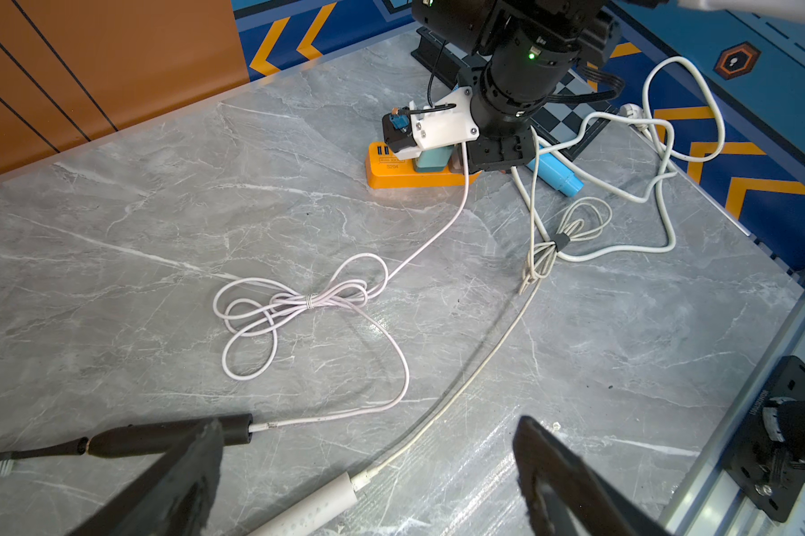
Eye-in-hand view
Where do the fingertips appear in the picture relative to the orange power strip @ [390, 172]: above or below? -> below
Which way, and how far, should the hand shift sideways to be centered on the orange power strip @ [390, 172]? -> 0.026 metres right
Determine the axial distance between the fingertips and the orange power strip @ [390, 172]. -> 0.343 metres
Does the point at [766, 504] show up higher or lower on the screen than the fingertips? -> lower
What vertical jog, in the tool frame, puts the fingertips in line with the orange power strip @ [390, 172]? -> 0.009 metres up
